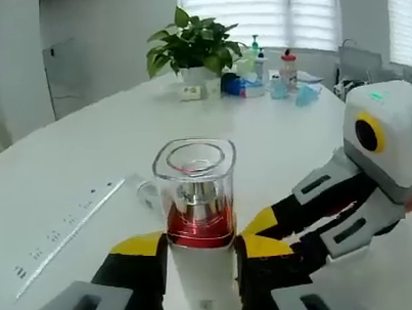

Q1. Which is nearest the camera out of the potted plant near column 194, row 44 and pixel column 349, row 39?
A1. The potted plant near column 194, row 44.

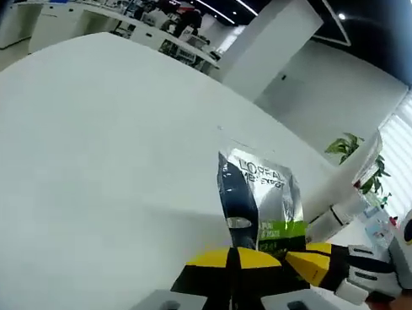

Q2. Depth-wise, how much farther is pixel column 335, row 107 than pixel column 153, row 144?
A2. 1.84 meters.

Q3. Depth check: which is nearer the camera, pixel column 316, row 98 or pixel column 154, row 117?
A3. Pixel column 154, row 117.

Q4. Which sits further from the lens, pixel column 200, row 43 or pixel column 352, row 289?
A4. Pixel column 200, row 43.

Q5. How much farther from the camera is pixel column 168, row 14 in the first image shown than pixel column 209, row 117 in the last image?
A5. 1.50 meters.

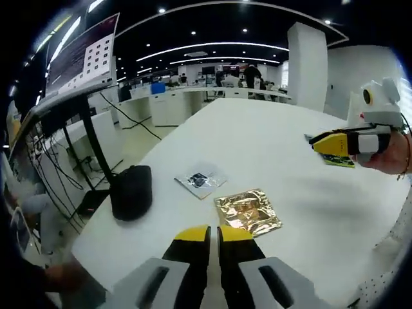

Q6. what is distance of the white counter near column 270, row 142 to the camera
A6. 0.30 meters.

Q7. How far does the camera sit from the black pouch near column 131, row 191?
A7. 0.15 meters.

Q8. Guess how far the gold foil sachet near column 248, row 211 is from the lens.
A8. 0.14 meters.

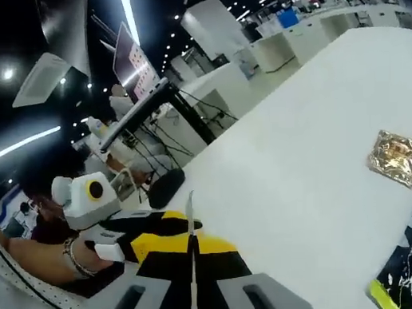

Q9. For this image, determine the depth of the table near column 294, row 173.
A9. 0.18 meters.

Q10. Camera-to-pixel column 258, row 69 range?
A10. 3.94 meters.

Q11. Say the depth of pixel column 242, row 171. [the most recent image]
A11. 0.25 meters.

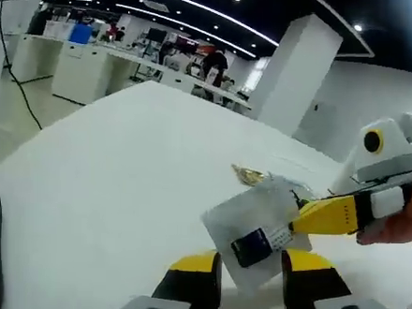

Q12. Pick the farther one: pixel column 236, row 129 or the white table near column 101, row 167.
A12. Pixel column 236, row 129.

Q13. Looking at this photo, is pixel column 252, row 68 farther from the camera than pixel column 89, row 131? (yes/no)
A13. Yes.

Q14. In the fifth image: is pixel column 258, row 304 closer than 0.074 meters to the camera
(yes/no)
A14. No.

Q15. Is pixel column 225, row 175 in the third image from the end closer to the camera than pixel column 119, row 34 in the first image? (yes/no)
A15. Yes.

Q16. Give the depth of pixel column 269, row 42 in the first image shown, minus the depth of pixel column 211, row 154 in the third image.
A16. 1.66 meters.

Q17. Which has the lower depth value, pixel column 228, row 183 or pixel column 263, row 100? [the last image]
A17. Pixel column 228, row 183.

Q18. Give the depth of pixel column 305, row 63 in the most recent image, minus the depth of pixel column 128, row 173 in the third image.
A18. 2.25 meters.

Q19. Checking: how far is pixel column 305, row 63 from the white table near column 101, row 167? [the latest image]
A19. 3.02 meters.

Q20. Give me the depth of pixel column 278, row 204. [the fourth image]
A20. 0.17 meters.

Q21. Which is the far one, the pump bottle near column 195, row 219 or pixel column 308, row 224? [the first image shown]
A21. Pixel column 308, row 224.

